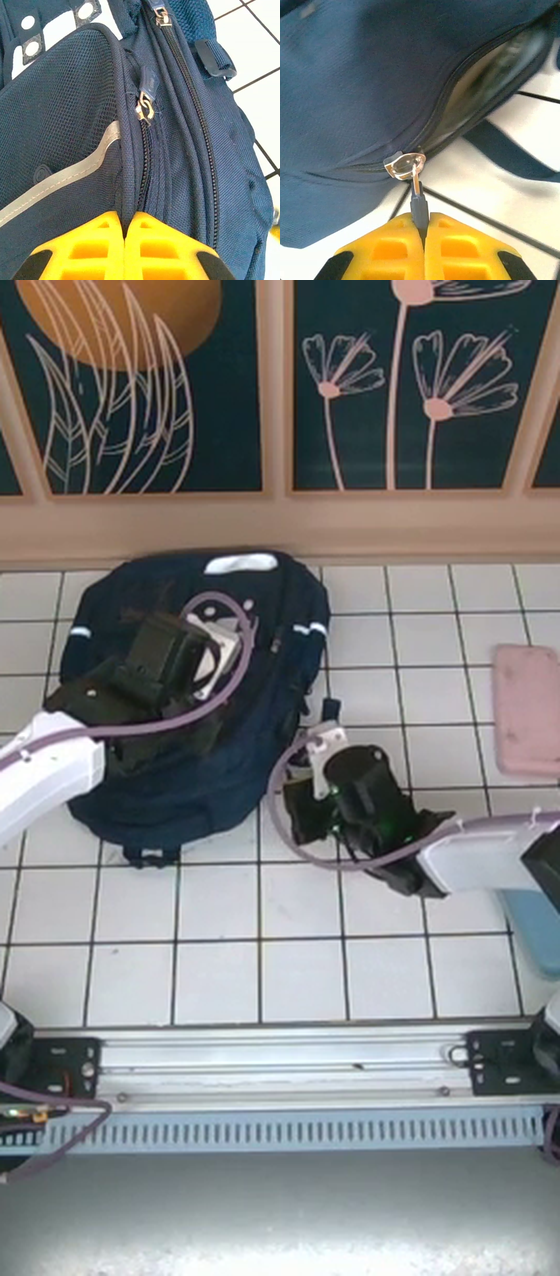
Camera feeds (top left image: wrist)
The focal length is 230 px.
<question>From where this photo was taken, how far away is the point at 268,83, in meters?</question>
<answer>0.288 meters</answer>
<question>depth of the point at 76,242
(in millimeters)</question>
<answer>68 millimeters</answer>
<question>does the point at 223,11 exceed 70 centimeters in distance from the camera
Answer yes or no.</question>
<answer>no</answer>
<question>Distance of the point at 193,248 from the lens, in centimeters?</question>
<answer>6.7 centimeters</answer>
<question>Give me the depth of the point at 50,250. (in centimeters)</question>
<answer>6.2 centimeters</answer>
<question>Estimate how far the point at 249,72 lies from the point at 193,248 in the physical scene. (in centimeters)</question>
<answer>28.0 centimeters</answer>
